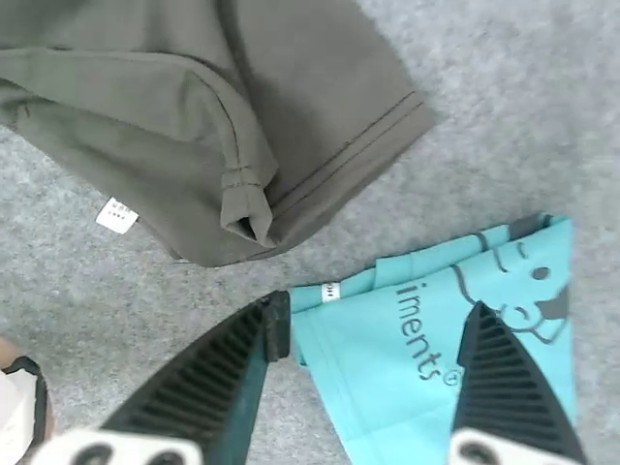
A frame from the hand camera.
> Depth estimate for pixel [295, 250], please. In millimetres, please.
That's 249 millimetres.
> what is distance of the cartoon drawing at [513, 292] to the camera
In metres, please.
It's roughly 0.256 metres from the lens.
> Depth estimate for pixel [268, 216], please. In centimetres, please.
Somewhere near 21.8 centimetres.
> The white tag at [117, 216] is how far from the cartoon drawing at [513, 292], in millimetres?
Somewhere around 225 millimetres.
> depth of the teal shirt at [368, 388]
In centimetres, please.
That's 25.8 centimetres.
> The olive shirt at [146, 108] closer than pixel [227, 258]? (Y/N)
Y
